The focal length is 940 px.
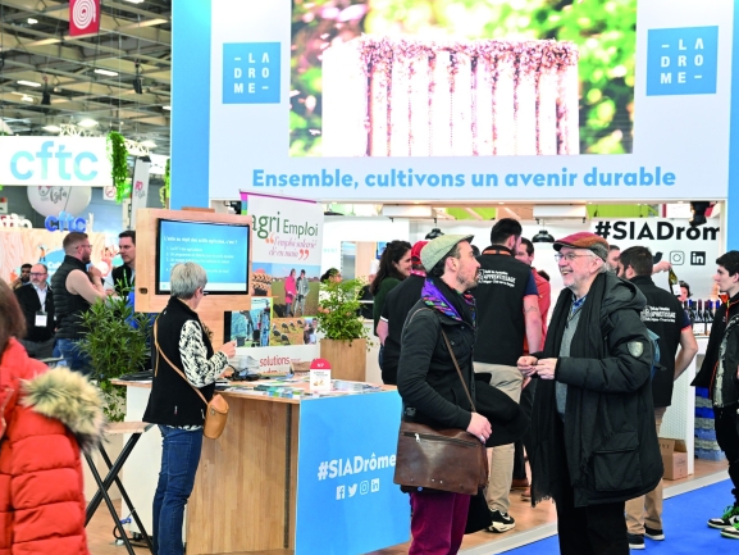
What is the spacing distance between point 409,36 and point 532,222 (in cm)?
386

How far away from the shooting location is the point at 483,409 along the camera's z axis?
3.25 metres

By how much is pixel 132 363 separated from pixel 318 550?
1.87 meters

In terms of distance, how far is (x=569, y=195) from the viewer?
7.24m

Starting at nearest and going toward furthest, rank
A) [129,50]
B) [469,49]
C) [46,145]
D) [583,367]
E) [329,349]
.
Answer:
1. [583,367]
2. [329,349]
3. [469,49]
4. [46,145]
5. [129,50]

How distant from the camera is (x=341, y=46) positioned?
7.59 m

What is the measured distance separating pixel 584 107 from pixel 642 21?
2.49 ft

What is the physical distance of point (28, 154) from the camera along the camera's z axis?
10881mm

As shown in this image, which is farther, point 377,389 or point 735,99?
point 735,99

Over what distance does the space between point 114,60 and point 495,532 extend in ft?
48.1

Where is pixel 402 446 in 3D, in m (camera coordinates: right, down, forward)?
(0.11, 0.57, 3.18)

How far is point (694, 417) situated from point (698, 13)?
125 inches

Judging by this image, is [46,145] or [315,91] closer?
[315,91]

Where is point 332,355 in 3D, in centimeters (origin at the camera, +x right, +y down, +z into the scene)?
(-24, 51, 611)

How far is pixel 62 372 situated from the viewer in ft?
6.67

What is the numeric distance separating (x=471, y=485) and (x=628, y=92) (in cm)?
478

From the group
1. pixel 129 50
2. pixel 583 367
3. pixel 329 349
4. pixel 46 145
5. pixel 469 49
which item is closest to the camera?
pixel 583 367

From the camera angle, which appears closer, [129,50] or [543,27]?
[543,27]

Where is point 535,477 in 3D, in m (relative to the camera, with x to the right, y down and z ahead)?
(0.59, 0.71, 3.32)

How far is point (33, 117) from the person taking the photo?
74.2 feet

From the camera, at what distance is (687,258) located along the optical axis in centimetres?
988

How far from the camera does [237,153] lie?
784 cm

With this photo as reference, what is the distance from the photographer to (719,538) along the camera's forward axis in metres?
5.18
